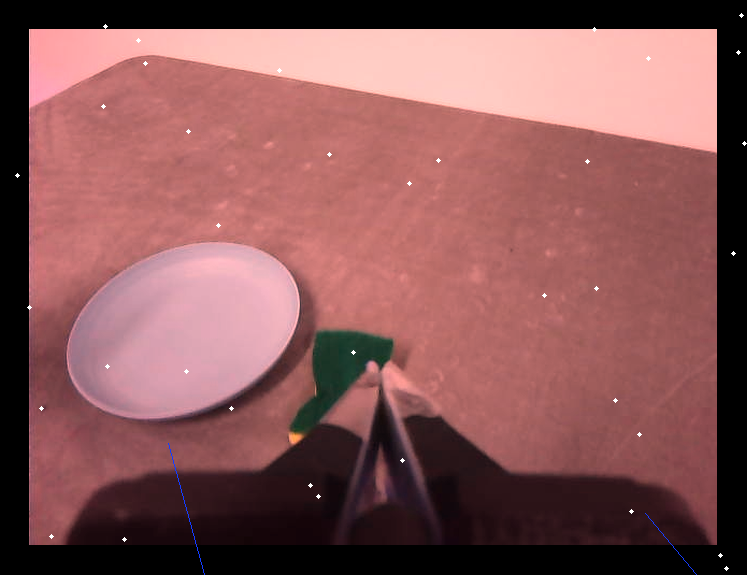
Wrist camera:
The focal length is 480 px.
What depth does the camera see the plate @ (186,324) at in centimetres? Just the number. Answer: 46.1
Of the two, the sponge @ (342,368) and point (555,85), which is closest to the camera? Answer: sponge @ (342,368)
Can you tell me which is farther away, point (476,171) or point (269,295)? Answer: point (476,171)
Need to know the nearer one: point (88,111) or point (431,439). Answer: point (431,439)
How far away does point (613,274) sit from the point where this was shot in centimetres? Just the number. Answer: 49.4
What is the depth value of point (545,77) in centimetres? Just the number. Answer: 67.4
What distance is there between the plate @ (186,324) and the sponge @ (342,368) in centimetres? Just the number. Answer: 17.4
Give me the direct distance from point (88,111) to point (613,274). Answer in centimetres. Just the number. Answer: 80.2
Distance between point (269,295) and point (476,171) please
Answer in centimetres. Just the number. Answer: 32.3
